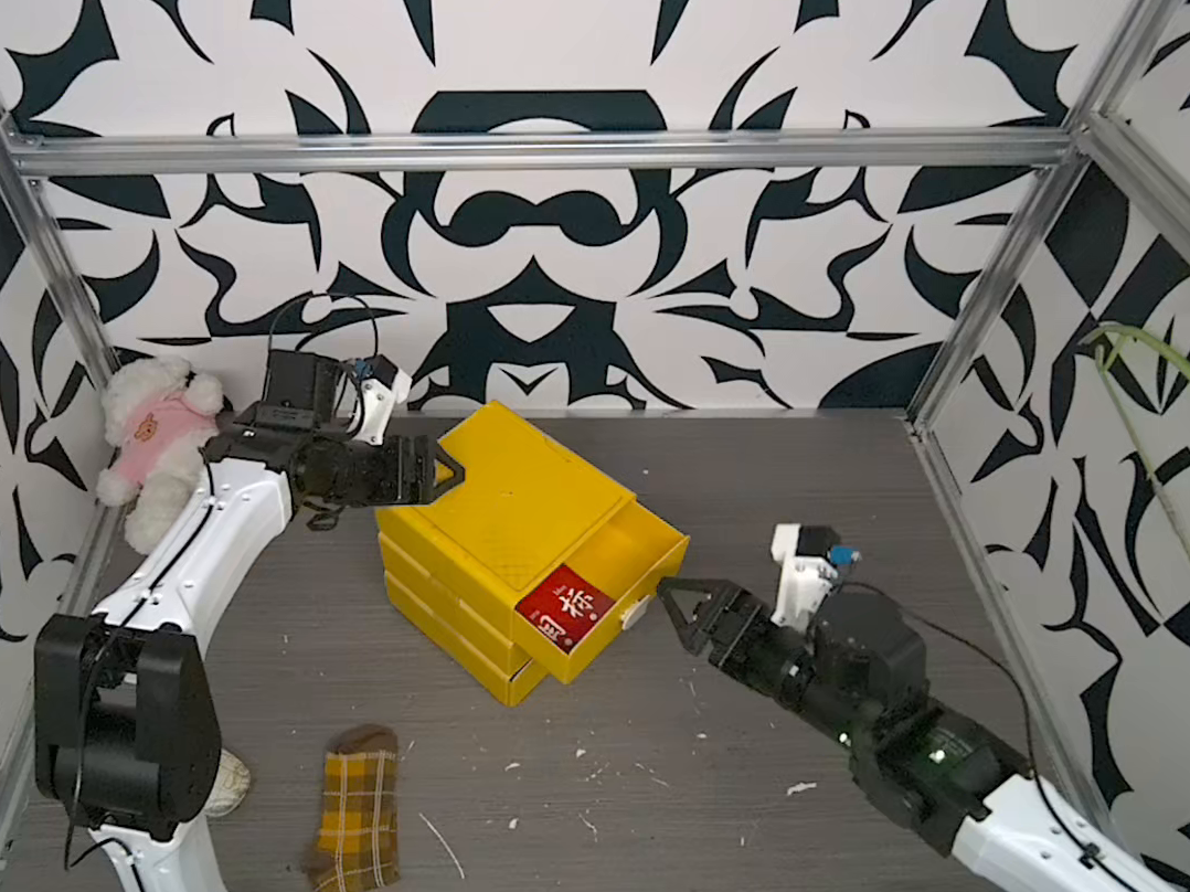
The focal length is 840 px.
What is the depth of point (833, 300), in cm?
112.8
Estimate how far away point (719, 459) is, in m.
1.22
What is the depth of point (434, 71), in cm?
89.2
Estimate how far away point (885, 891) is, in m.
0.81
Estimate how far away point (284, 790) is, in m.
0.88
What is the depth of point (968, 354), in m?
1.16
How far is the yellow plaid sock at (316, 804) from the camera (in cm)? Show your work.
Edges: (307, 870), (326, 739)
Physical size ~ 13.1 cm
Apparent size = sqrt((326 - 307)**2 + (870 - 739)**2) = 132 px
Distance = focal length * physical size / apparent size = 840 * 13.1 / 132 = 83.4 cm
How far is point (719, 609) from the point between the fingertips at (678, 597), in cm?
9.6
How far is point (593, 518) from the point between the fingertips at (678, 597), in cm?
12.2
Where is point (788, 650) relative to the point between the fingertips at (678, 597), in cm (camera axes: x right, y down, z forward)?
6.1, 2.8, -11.2
